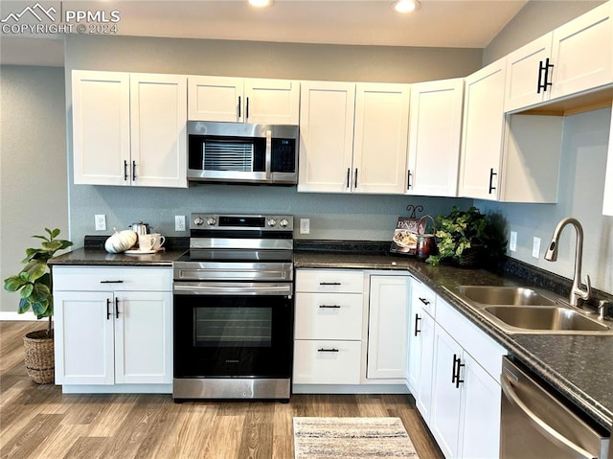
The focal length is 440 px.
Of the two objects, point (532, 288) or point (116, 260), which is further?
point (116, 260)

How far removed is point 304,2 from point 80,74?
61.5 inches

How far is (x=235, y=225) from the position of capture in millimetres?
3295

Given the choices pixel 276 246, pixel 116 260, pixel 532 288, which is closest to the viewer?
pixel 532 288

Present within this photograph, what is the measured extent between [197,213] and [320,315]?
121 cm

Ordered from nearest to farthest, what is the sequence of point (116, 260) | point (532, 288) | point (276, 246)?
point (532, 288), point (116, 260), point (276, 246)

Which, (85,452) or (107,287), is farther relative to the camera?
(107,287)

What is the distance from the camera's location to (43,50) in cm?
362

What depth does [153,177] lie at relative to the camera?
304cm

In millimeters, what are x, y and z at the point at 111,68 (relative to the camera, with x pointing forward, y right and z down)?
(3213, -1439, -1188)

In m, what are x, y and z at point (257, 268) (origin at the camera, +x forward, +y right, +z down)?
(2.78, -0.32, 0.25)

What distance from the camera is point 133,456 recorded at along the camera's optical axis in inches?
90.4

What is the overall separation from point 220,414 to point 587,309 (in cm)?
212

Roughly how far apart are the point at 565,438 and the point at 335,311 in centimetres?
182

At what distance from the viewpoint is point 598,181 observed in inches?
79.7

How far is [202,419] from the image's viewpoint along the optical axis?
268cm

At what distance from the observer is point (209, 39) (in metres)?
3.22

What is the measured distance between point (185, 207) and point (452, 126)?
6.66 feet

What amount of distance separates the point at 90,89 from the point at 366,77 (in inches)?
77.3

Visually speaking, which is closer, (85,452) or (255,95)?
(85,452)

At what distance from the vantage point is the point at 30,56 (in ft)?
12.5

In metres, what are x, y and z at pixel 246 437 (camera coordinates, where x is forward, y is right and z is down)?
(2.50, -0.34, 1.19)

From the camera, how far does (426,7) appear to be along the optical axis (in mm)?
2801
